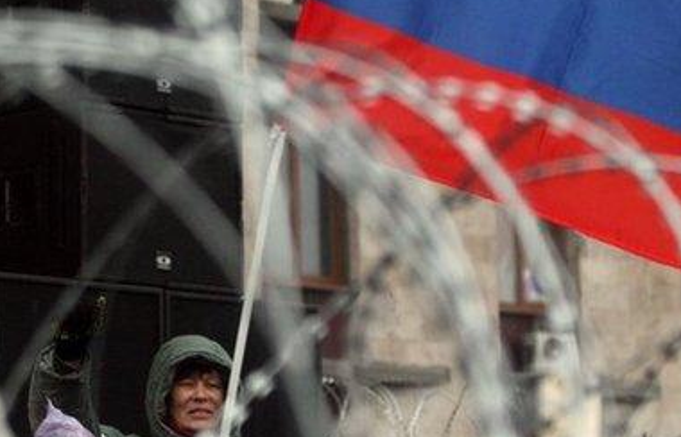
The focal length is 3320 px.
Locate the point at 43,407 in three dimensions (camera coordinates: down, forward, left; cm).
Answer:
(54, 941, 84)

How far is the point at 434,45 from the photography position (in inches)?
462

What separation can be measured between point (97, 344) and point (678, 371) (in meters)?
21.1

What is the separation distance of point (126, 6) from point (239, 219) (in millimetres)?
816

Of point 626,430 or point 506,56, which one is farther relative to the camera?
point 626,430

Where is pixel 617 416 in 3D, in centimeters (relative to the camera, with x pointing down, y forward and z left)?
(180, 3019, -251)

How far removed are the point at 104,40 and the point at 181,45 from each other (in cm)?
23

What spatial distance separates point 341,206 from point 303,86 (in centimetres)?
1722

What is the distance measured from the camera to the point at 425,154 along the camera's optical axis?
38.6 ft

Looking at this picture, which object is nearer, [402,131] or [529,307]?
[402,131]

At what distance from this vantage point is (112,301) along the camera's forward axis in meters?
10.2

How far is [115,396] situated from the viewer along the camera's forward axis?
1013 cm

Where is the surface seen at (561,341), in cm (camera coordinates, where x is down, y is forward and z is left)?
(45, 1206, -80)

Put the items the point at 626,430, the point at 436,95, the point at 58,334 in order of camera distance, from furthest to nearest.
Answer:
the point at 626,430
the point at 436,95
the point at 58,334

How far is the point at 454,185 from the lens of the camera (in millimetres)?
11765

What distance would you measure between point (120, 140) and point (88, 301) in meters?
0.67

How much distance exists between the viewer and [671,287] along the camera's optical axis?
3086 cm

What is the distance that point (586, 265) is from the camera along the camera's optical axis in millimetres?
30252

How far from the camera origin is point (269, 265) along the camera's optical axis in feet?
85.4

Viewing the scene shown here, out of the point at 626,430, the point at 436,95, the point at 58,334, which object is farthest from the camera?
the point at 626,430

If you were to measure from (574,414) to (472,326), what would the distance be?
504 mm

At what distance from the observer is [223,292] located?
34.7 feet
